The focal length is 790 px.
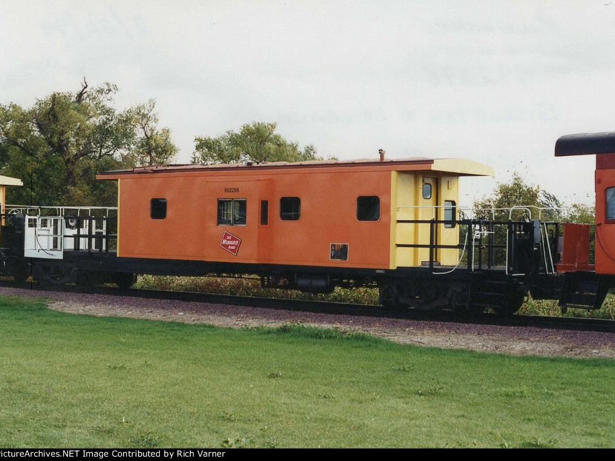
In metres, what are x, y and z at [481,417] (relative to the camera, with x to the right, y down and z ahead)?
(1.73, 1.87, 7.89)

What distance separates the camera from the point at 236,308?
53.6 ft

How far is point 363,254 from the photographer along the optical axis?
15.4m

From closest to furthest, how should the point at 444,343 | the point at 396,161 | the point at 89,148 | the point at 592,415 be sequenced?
the point at 592,415
the point at 444,343
the point at 396,161
the point at 89,148

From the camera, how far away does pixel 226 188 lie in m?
17.0

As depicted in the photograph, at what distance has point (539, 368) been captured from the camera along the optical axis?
10299 mm

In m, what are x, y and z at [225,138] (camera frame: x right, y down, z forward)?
(-3.24, -3.63, 31.18)

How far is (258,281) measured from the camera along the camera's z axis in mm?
21118

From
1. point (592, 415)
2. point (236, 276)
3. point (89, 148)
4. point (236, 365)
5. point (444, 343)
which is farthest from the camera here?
point (89, 148)

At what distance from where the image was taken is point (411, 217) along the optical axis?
1564cm

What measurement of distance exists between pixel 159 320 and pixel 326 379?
238 inches

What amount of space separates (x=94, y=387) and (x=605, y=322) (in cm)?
895

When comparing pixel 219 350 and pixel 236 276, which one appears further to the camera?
pixel 236 276

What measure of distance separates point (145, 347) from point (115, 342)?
2.40ft

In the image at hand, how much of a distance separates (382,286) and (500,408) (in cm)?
765

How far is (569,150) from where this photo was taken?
505 inches

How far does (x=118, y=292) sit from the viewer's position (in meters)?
19.1

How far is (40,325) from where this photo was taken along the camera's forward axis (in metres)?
14.0

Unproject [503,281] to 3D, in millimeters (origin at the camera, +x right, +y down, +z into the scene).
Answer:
(3568, 921, 14365)

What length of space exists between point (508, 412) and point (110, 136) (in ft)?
86.9

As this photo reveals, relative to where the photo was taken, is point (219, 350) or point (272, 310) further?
point (272, 310)

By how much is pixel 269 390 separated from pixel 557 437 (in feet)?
10.5
